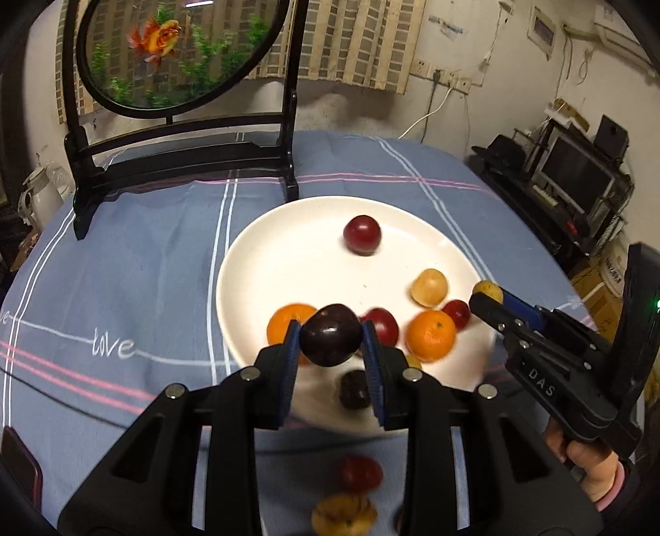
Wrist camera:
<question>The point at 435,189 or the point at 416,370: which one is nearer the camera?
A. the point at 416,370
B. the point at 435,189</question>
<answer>A</answer>
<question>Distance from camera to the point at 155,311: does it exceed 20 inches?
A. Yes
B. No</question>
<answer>B</answer>
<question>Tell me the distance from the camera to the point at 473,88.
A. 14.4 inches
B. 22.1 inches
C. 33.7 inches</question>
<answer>C</answer>
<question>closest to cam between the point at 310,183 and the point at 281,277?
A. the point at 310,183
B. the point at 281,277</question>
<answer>B</answer>
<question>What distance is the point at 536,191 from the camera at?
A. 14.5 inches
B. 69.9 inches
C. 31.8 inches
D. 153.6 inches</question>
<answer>C</answer>
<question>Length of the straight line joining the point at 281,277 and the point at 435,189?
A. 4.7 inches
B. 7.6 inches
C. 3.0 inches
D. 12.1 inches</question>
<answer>D</answer>
